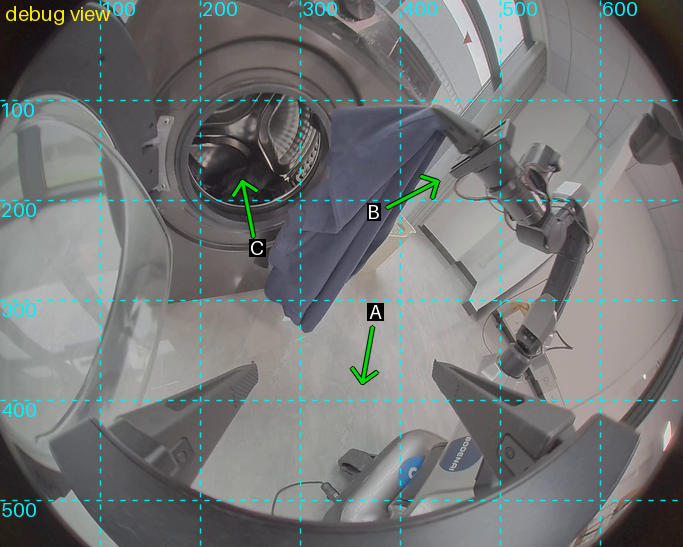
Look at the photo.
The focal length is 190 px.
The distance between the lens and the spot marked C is 1.5 feet.
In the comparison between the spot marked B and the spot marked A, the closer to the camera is the spot marked A.
